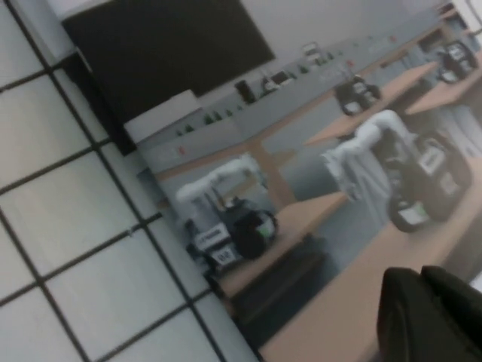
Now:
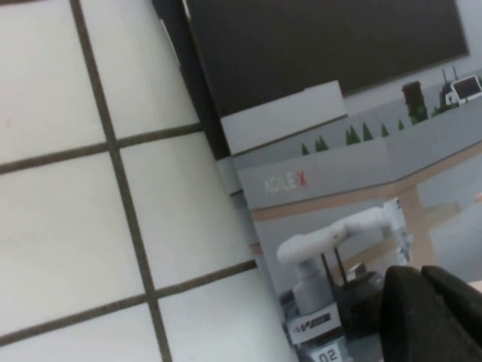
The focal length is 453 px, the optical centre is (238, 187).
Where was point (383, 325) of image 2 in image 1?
on the gripper
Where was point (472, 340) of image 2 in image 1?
on the gripper
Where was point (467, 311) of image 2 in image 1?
on the gripper
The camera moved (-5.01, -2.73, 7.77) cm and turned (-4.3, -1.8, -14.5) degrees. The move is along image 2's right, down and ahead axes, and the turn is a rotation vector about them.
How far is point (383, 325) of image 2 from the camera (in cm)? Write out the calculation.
In image 1: it moves with the camera, so can't triangulate
Depth ≈ 11.3 cm
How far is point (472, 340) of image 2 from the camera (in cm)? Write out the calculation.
In image 1: it moves with the camera, so can't triangulate
Depth ≈ 8.0 cm
